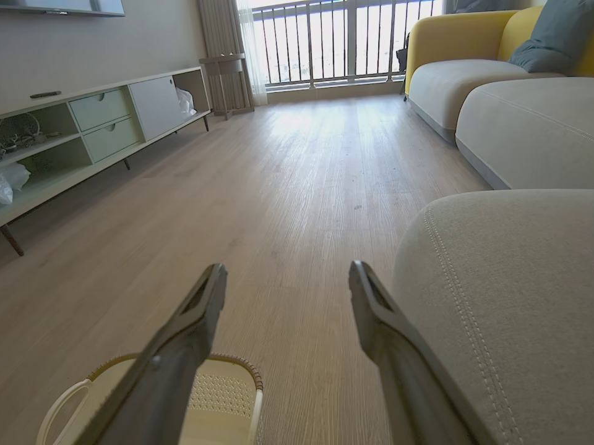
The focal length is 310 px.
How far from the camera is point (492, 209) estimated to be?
1.348 feet

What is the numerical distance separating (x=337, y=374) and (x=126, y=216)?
45.44 inches

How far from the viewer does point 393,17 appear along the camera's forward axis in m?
2.983

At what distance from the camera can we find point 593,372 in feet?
0.683

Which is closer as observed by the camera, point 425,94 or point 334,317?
point 334,317

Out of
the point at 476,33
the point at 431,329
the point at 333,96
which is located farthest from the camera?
the point at 333,96

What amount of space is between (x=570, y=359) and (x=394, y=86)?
332.4 cm

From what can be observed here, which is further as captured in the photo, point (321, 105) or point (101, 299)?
point (321, 105)

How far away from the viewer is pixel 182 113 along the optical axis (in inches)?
85.57

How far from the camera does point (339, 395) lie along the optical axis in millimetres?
573

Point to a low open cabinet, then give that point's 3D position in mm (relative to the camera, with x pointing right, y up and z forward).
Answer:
(43, 142), at (-1090, 345, 1253)

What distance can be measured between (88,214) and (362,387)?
1415 mm

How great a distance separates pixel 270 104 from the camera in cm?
336.1

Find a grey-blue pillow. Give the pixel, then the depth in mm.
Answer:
[554,33], 1353 mm

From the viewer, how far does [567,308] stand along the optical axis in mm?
255

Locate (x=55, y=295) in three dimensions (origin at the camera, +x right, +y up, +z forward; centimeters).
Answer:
(-75.0, -22.8, 91.0)

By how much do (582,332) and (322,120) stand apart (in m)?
2.370

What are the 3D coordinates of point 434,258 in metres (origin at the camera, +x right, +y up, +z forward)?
(0.173, -0.045, 0.393)

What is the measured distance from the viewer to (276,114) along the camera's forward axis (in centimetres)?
284.4
